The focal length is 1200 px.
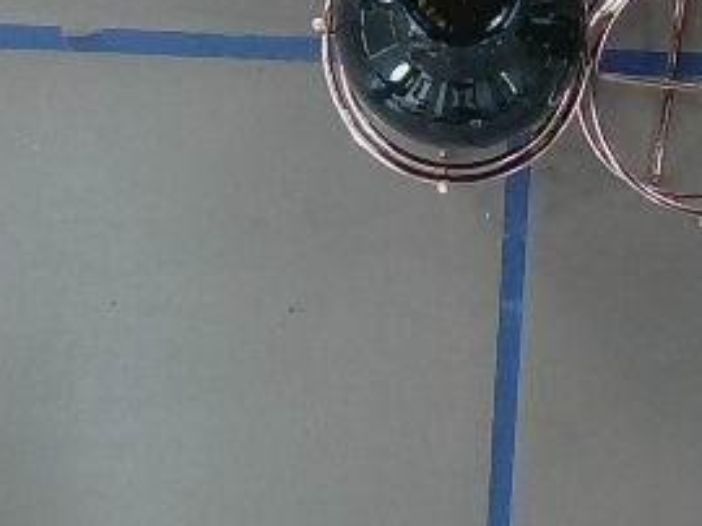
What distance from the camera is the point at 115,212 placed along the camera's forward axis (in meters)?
0.515

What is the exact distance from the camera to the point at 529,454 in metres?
0.512

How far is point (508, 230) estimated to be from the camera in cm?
49.8

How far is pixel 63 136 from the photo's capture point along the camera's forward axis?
51.3 cm

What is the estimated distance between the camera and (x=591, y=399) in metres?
0.505

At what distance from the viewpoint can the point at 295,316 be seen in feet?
1.686

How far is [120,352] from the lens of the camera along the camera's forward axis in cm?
52.5

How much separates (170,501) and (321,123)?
176mm

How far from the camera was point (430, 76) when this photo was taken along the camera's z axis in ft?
1.037

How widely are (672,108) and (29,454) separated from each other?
31.0 centimetres

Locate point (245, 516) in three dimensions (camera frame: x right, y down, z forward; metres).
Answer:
(-0.045, 0.109, 0.531)

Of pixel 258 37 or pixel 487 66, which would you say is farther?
pixel 258 37

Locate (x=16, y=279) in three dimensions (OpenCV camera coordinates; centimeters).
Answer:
(-13.9, 0.7, 52.5)

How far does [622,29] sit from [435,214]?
10.8 centimetres

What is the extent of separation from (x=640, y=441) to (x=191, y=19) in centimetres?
25.8

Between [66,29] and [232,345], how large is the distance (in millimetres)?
146

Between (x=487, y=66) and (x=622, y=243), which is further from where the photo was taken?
(x=622, y=243)

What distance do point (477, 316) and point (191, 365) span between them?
0.123m

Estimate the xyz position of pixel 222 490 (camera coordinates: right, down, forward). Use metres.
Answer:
(-0.055, 0.098, 0.530)

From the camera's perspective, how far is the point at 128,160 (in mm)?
511
